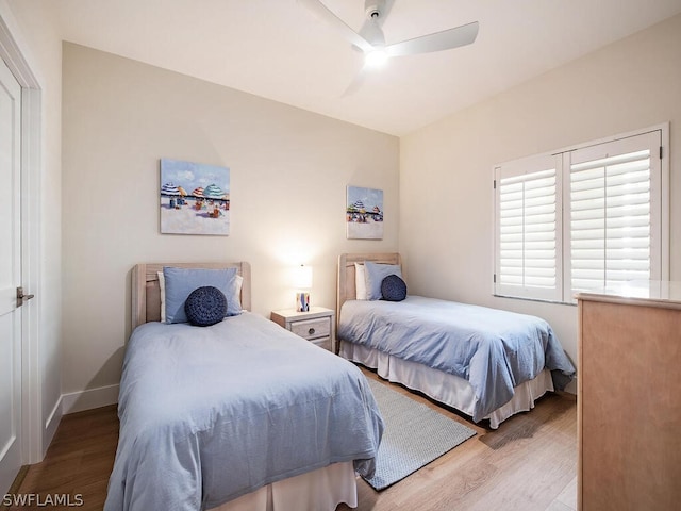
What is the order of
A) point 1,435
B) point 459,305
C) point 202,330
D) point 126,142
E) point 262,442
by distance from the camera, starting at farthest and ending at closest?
point 459,305, point 126,142, point 202,330, point 1,435, point 262,442

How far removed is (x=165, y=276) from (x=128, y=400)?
4.41 ft

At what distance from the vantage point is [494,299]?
3193mm

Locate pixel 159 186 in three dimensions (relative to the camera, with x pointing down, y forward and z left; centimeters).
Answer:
(-57, 263, 152)

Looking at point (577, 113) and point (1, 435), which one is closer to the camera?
point (1, 435)

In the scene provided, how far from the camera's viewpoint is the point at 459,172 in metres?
3.54

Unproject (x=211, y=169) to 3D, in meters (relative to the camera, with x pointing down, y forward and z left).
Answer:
(-0.77, 2.85, 1.17)

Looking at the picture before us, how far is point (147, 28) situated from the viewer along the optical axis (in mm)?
2195

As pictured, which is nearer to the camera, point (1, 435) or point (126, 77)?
point (1, 435)

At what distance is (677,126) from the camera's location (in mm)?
2137

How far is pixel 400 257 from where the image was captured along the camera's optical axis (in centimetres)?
420

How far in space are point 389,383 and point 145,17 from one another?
3.35 m

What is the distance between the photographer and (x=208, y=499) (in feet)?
3.63

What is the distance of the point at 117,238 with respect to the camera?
8.14ft

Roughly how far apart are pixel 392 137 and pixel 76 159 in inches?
132

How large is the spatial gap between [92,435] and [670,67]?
4.58m

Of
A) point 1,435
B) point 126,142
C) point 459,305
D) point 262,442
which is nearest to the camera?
point 262,442

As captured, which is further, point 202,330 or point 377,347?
point 377,347

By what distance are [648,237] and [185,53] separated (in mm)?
3706

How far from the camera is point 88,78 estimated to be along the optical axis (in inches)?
93.7

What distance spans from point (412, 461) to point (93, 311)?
2.49 metres

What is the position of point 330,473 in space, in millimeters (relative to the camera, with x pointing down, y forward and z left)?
(992, 1437, 46)

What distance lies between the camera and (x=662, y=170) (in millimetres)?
2178
